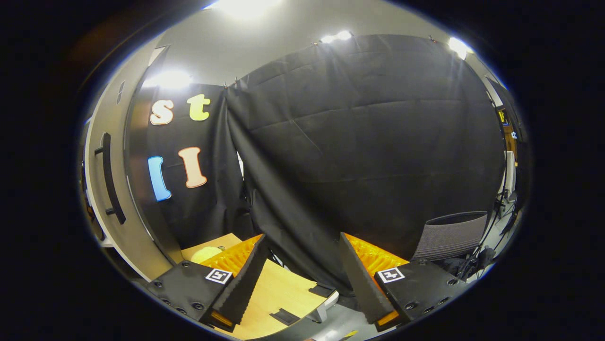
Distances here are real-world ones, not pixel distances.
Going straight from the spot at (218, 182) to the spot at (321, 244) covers 0.885 meters.
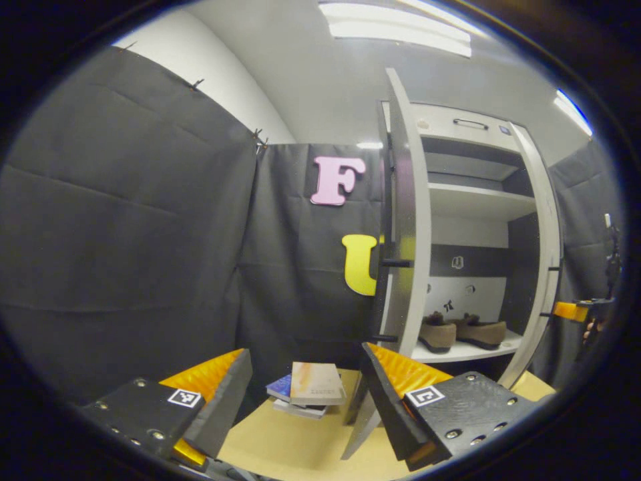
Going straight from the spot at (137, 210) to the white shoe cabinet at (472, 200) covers 1.108 meters.
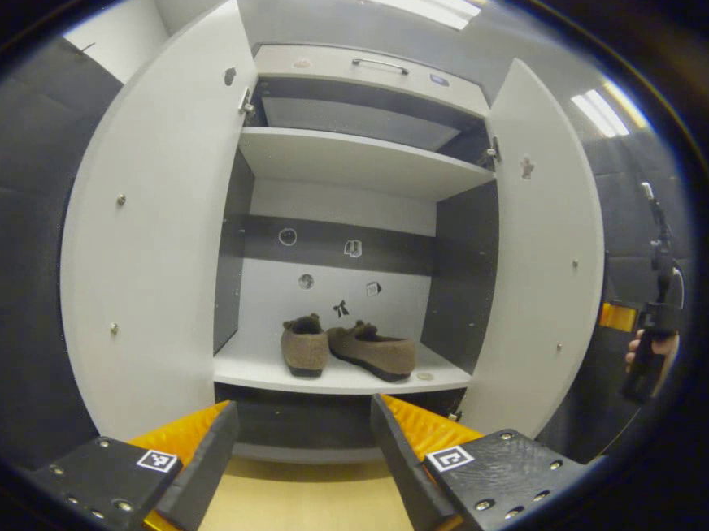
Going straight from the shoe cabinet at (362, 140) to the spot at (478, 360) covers 0.519 meters.
